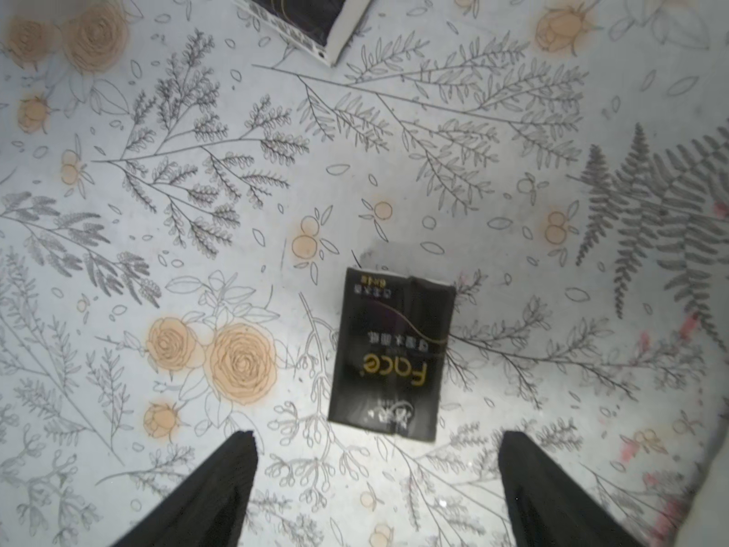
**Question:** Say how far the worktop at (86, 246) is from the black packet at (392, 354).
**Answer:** approx. 0.174 m

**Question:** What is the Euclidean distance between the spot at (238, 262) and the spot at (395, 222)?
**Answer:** approx. 0.081 m

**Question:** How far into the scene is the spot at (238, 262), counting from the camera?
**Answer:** approx. 0.158 m

